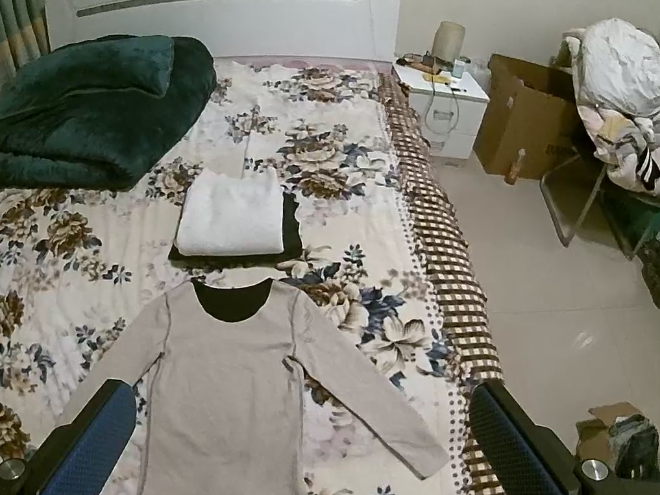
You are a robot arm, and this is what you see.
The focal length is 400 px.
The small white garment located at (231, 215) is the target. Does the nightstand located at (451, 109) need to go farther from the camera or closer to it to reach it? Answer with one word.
Closer
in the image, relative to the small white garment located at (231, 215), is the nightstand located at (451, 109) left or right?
Right
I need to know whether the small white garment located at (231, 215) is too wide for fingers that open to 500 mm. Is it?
Nope
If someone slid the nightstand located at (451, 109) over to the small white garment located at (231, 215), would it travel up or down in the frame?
Down
